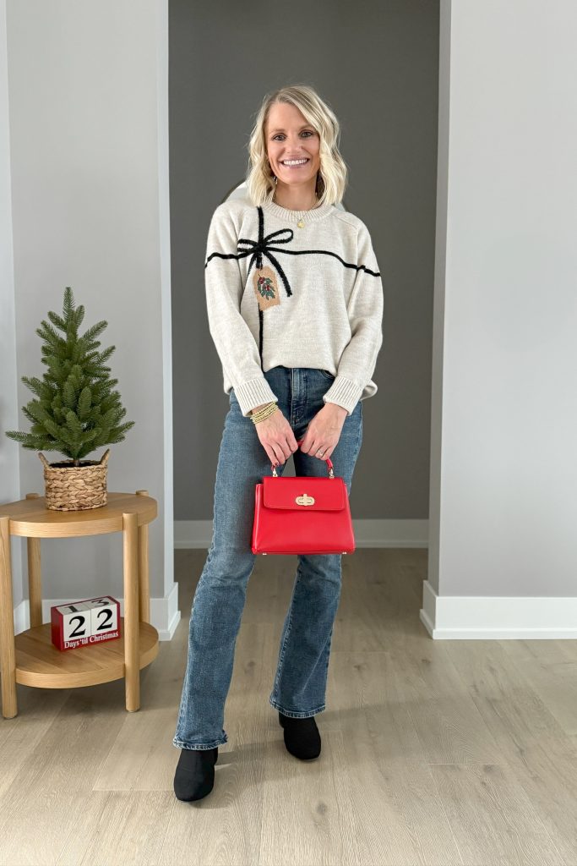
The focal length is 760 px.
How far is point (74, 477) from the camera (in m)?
1.98
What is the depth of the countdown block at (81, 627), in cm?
203.5
